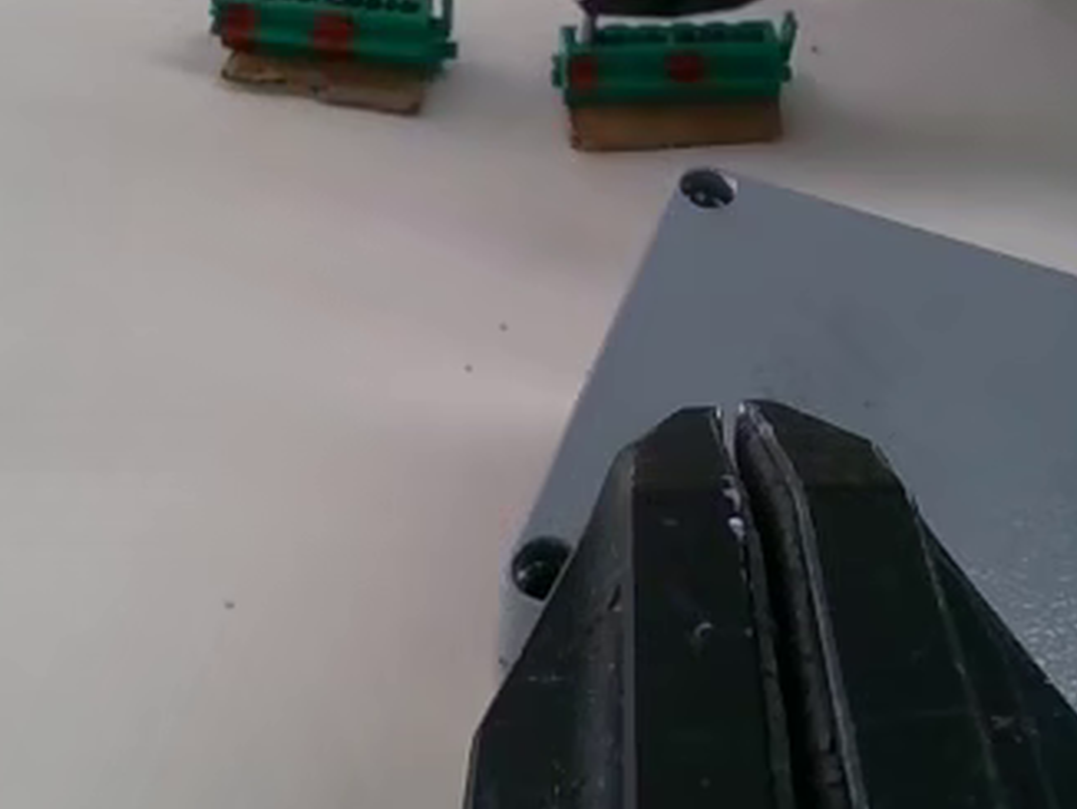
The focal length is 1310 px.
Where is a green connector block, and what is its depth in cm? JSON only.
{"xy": [659, 64], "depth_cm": 25.2}
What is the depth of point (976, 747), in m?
0.062
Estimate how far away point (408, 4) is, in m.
0.259
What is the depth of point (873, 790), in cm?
5.9
